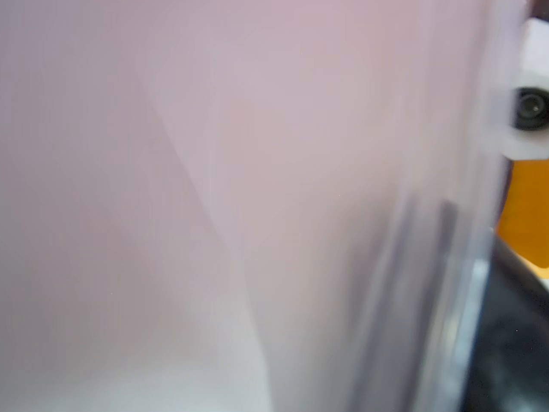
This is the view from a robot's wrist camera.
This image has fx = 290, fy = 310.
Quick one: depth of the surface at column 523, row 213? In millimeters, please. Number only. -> 245
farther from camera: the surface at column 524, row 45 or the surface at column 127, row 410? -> surface at column 127, row 410
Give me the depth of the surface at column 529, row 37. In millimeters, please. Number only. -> 70
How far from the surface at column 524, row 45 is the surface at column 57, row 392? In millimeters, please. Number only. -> 214
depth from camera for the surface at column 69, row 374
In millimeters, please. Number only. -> 147
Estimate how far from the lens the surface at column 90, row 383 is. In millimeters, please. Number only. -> 149
